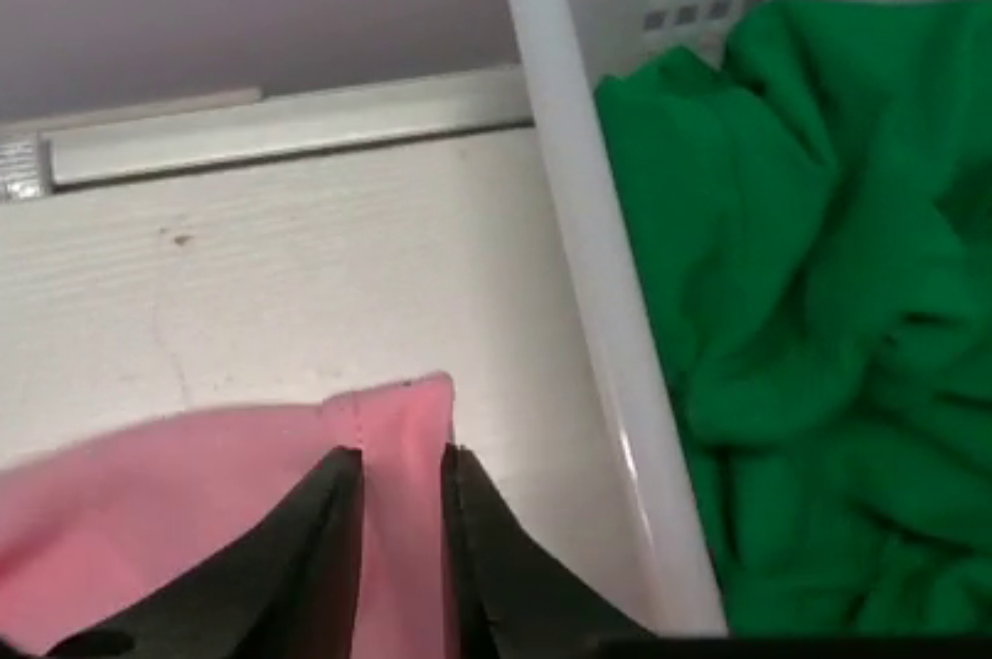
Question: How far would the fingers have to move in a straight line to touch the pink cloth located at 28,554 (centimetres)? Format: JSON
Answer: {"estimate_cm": 18.2}

